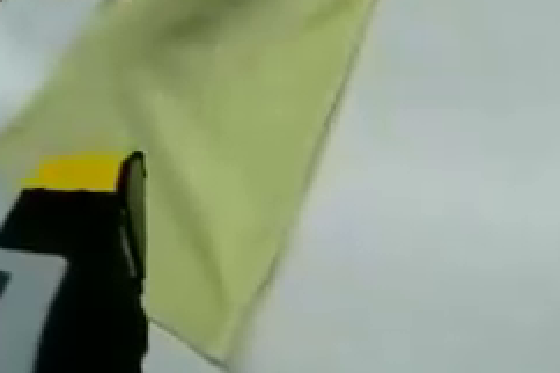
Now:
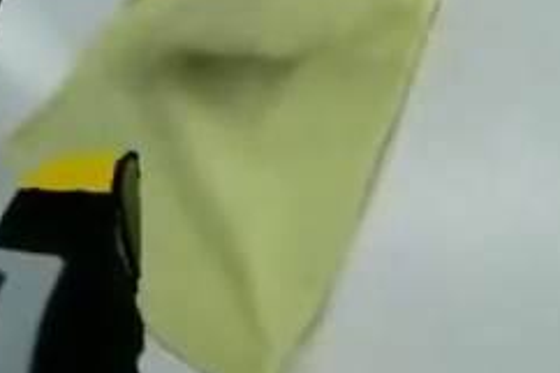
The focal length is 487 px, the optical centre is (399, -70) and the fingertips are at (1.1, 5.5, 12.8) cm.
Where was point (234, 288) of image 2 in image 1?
[202, 260]
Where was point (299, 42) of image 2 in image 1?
[253, 37]
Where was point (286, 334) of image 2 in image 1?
[244, 292]
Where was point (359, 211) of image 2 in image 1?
[307, 178]
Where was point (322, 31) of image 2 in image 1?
[273, 24]
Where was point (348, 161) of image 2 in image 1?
[296, 134]
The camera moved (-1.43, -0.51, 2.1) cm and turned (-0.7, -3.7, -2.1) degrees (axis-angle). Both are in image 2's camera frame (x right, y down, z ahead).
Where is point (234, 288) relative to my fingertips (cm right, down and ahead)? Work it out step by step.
Same point in image 1: (202, 260)
Lens distortion: too large to triangulate
Estimated depth ≈ 13.4 cm
Right of the camera ≈ -5.9 cm
Down from the camera ≈ 12.9 cm
Offset = (right, down, depth) - fingertips = (-5.9, 12.9, 13.4) - (1.1, 5.5, 12.8) = (-7.0, 7.4, 0.6) cm
Would the fingertips close on that exact spot? no
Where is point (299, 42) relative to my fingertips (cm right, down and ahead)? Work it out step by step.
Same point in image 1: (253, 37)
Lens distortion: too large to triangulate
Estimated depth ≈ 25.4 cm
Right of the camera ≈ -5.4 cm
Down from the camera ≈ 6.1 cm
Offset = (right, down, depth) - fingertips = (-5.4, 6.1, 25.4) - (1.1, 5.5, 12.8) = (-6.5, 0.6, 12.6) cm
Would the fingertips close on that exact spot? no
